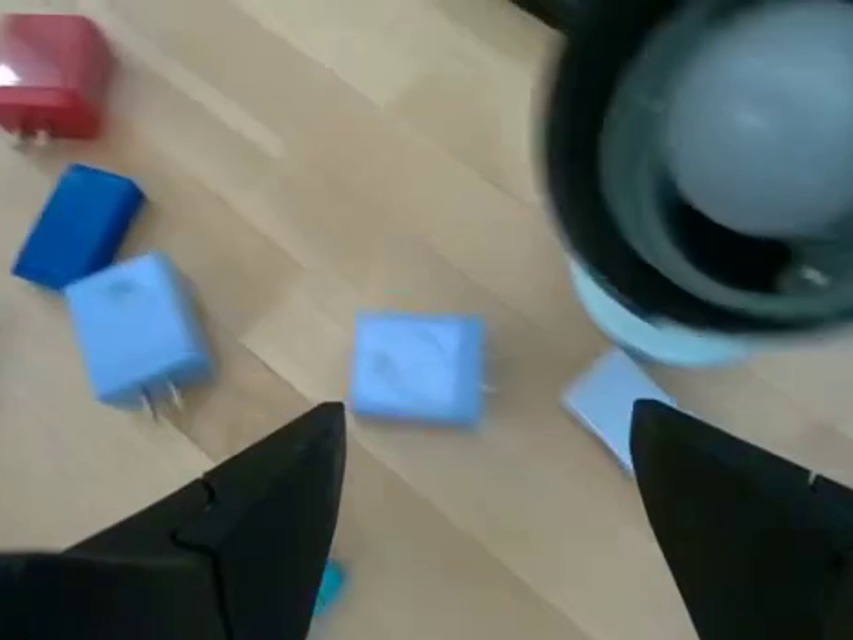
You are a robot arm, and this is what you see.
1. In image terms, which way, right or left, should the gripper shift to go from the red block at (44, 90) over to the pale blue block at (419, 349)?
right
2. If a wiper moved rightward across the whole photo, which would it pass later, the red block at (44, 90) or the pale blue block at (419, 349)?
the pale blue block
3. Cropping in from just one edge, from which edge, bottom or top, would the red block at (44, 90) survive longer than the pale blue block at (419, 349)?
bottom
